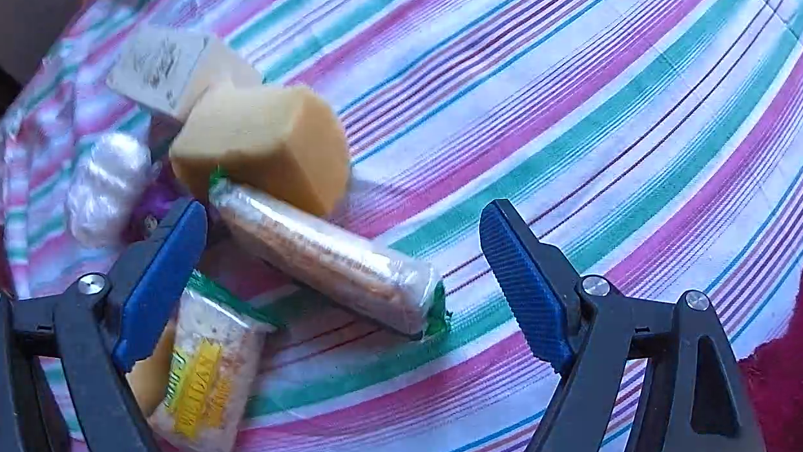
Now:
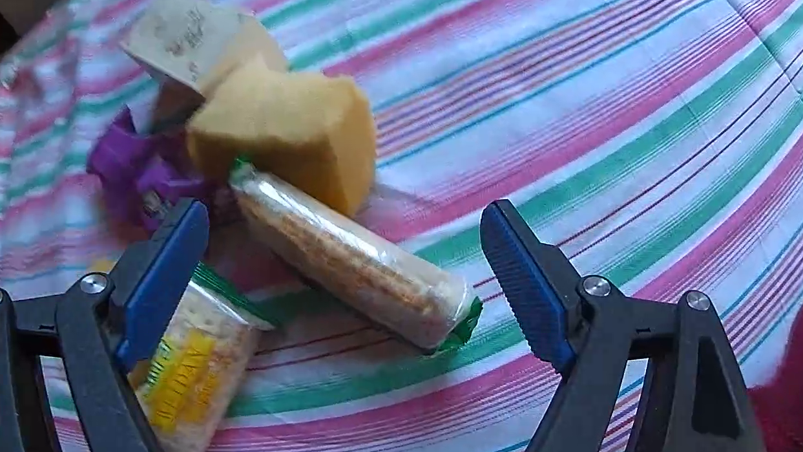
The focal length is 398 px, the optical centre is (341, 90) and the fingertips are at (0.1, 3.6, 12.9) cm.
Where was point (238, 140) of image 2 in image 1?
[211, 158]
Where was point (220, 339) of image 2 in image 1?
[227, 345]
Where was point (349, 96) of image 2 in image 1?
[303, 104]
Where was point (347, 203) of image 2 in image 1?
[320, 203]
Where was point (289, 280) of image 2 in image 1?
[283, 283]
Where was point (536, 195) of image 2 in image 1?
[510, 171]
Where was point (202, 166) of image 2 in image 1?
[189, 186]
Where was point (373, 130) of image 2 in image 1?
[342, 131]
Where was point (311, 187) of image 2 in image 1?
[283, 192]
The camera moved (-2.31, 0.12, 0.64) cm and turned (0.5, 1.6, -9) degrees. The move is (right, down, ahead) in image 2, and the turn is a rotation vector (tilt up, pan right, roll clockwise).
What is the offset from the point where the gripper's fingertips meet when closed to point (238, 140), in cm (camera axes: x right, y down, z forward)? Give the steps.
Same point in image 1: (211, 158)
Lens distortion: too large to triangulate
Depth ≈ 15.4 cm
Right of the camera = (x - centre x) * depth / focal length = (238 - 341) * 15.4 / 398 = -4.0 cm
Down from the camera = (y - centre y) * depth / focal length = (140 - 90) * 15.4 / 398 = 1.9 cm
Offset = (right, down, depth) - fingertips = (-4.0, 1.9, 15.4) - (0.1, 3.6, 12.9) = (-4.1, -1.7, 2.5) cm
Between the fingers? no
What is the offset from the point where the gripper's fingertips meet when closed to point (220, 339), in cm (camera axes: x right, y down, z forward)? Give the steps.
Same point in image 1: (227, 345)
Lens distortion: too large to triangulate
Depth ≈ 14.2 cm
Right of the camera ≈ -5.3 cm
Down from the camera ≈ 10.8 cm
Offset = (right, down, depth) - fingertips = (-5.3, 10.8, 14.2) - (0.1, 3.6, 12.9) = (-5.4, 7.2, 1.3) cm
Between the fingers? no
